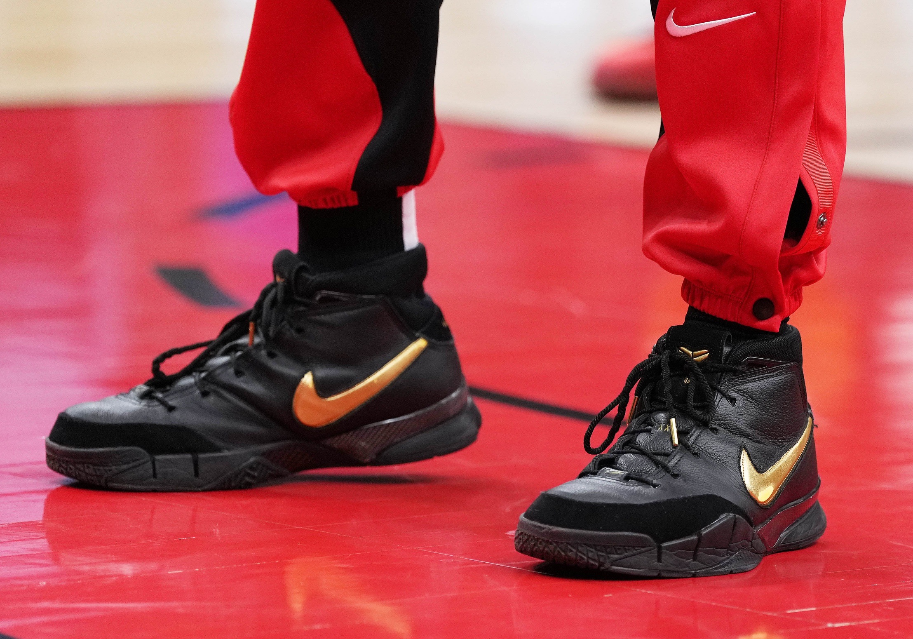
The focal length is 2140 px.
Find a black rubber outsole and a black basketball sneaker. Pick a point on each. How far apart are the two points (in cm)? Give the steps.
Black rubber outsole: pixel (245, 460), depth: about 159.1 cm
Black basketball sneaker: pixel (287, 388), depth: about 160.5 cm
Gap across the image: about 6.1 cm
Depth gap = 160.5 - 159.1 = 1.4 cm
Total distance = sqrt(gap across the image^2 + depth gap^2) = sqrt(6.1^2 + 1.4^2) = 6.3 cm
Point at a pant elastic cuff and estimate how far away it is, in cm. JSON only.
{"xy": [740, 307], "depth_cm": 141.2}
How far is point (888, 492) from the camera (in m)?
1.59
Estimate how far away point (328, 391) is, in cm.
161.0
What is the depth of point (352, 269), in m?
1.62
